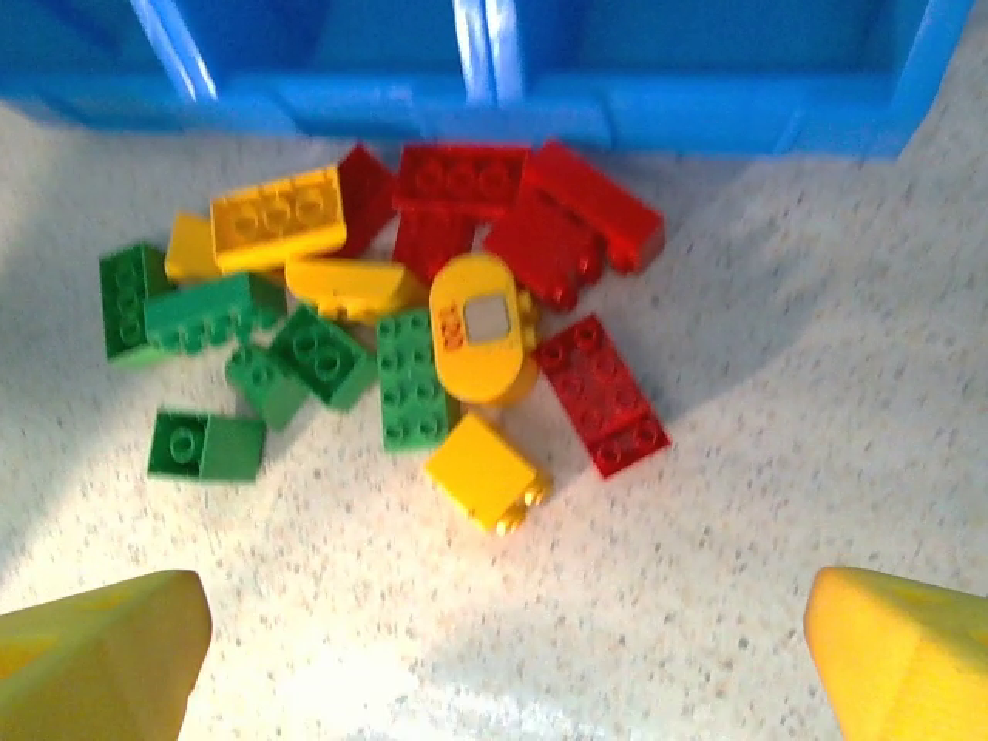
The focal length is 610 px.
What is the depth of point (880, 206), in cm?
24.9
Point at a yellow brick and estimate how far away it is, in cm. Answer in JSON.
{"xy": [488, 471], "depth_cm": 24.3}
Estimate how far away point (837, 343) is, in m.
0.244
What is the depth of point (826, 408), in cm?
24.1
